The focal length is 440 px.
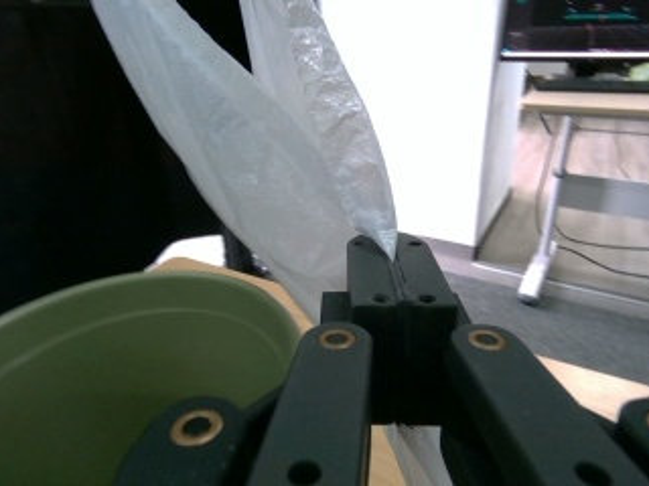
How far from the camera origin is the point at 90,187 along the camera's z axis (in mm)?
1354

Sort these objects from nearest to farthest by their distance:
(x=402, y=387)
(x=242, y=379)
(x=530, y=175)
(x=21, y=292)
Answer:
1. (x=402, y=387)
2. (x=242, y=379)
3. (x=21, y=292)
4. (x=530, y=175)

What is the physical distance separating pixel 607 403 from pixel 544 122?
385.7 cm

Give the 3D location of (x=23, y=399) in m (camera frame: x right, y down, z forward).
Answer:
(-0.197, 0.103, 0.297)

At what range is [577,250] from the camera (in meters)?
1.89

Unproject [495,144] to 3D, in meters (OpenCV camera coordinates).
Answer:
(0.726, -0.416, 1.824)

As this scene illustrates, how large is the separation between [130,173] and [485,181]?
4.453 ft

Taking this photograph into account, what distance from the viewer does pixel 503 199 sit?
2.24 metres

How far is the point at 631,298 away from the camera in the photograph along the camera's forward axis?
1.55 meters

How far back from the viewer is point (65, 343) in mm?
318

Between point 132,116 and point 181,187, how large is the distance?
288mm

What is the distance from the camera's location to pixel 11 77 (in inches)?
43.68

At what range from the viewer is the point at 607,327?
1.44 meters

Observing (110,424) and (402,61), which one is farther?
(402,61)

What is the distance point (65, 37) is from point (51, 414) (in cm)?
122.6

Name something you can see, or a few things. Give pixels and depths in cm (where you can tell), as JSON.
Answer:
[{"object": "bag", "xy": [272, 142]}, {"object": "bucket", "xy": [90, 355], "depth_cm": 32.6}]

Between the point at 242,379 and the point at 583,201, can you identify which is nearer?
the point at 242,379

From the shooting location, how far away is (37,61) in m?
1.15
